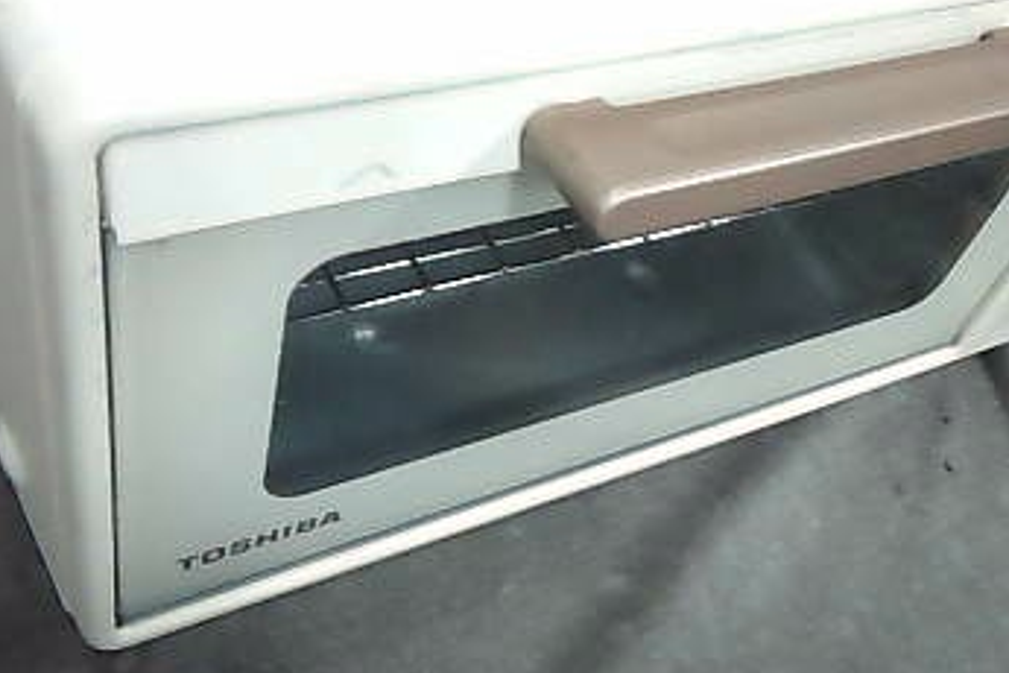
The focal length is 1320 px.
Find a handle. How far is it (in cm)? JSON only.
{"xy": [706, 156], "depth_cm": 25.0}
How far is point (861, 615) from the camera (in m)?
0.438
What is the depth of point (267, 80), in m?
0.210
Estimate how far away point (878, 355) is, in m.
0.465
